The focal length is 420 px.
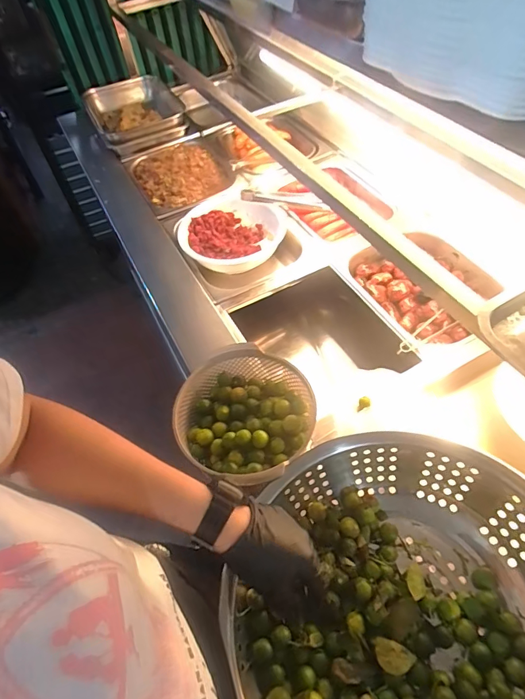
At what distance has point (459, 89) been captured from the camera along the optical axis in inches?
12.29

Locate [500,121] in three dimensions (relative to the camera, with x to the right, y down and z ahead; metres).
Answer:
(0.170, -0.163, 0.301)

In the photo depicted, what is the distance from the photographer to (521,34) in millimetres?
258

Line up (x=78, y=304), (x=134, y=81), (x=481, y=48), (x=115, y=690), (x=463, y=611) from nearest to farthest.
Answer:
(x=115, y=690) < (x=481, y=48) < (x=463, y=611) < (x=134, y=81) < (x=78, y=304)

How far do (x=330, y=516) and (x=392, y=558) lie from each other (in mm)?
87

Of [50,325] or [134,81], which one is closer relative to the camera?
[134,81]

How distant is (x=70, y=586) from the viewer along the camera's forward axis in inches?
8.54

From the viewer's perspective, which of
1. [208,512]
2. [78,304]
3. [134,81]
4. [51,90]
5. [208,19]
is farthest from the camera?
[78,304]

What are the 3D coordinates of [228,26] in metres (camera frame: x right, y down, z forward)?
(-0.100, -0.965, 1.258)

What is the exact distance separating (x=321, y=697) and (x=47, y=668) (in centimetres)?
34.1

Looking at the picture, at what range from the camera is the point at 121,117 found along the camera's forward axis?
136.4 cm

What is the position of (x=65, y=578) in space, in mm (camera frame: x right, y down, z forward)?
(-102, 119, 218)

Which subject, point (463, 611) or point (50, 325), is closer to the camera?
point (463, 611)

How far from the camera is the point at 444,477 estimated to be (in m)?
0.527

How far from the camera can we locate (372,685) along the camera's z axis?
42.8 centimetres

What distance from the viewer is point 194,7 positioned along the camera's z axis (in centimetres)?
123.9

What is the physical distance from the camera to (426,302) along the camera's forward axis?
2.790ft

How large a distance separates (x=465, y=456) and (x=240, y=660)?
1.090 ft

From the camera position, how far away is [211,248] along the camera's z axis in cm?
98.3

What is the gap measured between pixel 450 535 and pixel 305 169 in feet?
1.786

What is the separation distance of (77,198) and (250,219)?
136.8 cm

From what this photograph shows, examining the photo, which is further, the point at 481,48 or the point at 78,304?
the point at 78,304

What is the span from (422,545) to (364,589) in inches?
4.15
